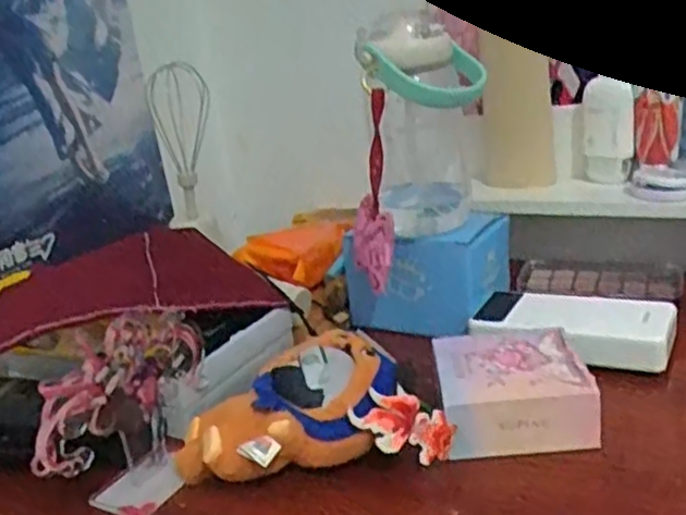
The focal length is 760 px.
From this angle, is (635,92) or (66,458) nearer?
(66,458)

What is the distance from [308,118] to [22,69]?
43.1cm

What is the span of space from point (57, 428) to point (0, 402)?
5.18 inches

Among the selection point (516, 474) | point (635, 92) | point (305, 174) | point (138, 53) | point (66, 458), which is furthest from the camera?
point (305, 174)

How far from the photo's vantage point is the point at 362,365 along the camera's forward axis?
1.565 ft

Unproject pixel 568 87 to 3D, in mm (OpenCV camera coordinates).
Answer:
(219, -164, 743)

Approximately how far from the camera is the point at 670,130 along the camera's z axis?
691 mm

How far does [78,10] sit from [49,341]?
346mm

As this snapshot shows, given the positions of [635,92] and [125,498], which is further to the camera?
[635,92]

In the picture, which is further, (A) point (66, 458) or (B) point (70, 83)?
(B) point (70, 83)

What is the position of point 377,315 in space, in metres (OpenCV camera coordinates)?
(0.029, 0.049, 0.650)

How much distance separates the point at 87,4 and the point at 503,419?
1.784 ft

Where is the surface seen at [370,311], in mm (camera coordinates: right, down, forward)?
(24, 47, 653)

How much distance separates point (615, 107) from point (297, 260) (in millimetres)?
324

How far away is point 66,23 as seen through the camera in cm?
70.7

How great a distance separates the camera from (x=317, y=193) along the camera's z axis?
3.469 feet

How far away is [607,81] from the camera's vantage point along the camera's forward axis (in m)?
0.707

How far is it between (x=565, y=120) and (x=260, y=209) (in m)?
0.417

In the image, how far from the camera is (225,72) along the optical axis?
0.915 metres

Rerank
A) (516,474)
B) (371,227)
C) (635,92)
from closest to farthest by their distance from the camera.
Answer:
(516,474), (371,227), (635,92)

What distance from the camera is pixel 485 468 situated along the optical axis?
1.557ft

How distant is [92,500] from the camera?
470 mm

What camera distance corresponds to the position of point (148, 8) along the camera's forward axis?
80.3cm
